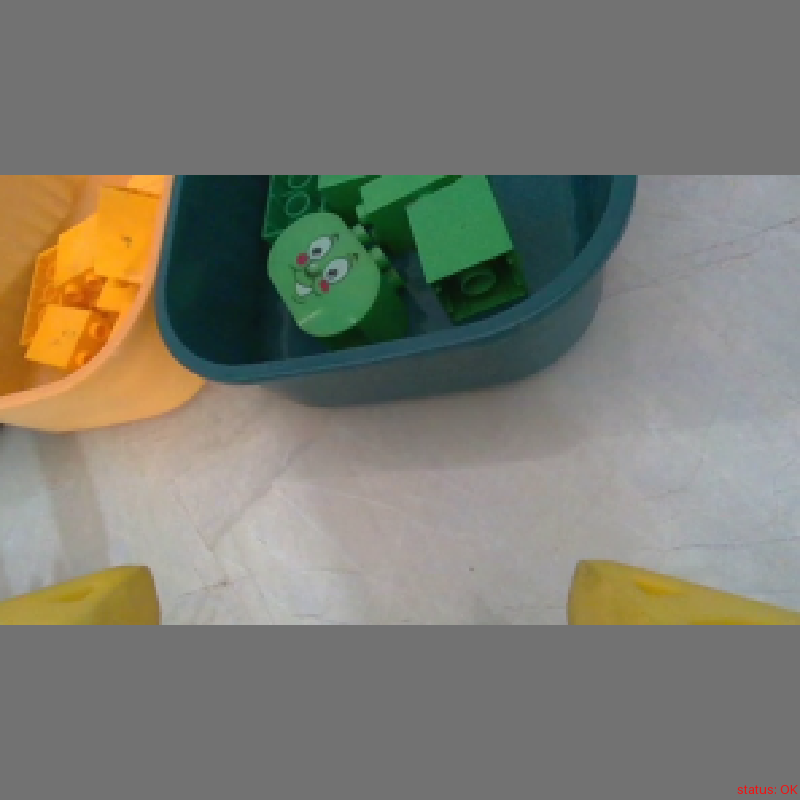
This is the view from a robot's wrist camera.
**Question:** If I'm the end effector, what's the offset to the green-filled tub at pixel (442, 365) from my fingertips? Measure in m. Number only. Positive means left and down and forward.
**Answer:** -0.026, -0.005, 0.084

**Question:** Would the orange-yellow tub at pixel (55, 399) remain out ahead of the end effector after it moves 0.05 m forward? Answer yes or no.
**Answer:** yes

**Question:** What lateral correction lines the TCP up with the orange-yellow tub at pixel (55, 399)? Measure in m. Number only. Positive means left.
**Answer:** 0.124

